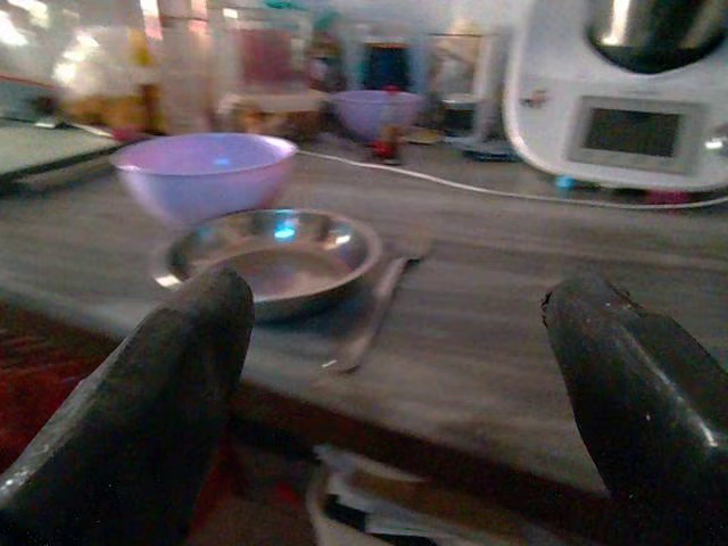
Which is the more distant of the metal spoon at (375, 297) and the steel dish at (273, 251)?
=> the steel dish
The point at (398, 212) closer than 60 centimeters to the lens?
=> yes
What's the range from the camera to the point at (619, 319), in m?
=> roughly 0.074 meters
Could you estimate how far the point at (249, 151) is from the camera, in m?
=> roughly 0.415 meters
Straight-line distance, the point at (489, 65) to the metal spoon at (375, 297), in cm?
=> roughly 54.3 centimeters
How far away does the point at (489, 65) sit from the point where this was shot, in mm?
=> roughly 680 millimeters
